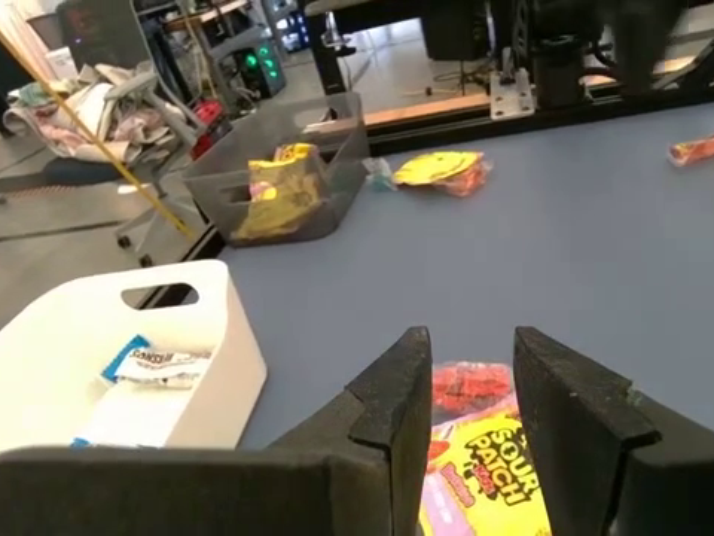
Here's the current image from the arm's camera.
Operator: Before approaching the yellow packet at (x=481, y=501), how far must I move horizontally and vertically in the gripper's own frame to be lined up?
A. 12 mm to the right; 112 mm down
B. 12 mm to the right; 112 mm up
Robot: A. 12 mm to the right; 112 mm down
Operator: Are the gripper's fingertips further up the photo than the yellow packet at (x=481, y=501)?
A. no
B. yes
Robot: B. yes
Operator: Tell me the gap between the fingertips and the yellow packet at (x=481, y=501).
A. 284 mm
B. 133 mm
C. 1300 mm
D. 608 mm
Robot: B. 133 mm
